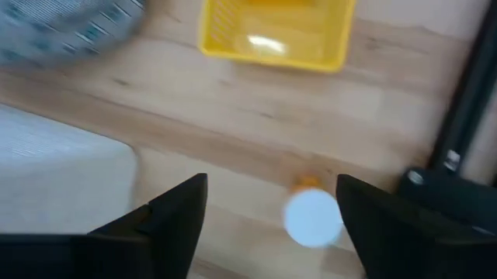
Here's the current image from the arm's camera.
Q: What would it take, sideways and vertically, for the arm to point at the white cap?
A: 3.8 cm right and 6.7 cm down should do it.
Q: What is the remaining forward travel for the fingers to reach the white cap?
A: Roughly 6.5 cm ahead of the tips.
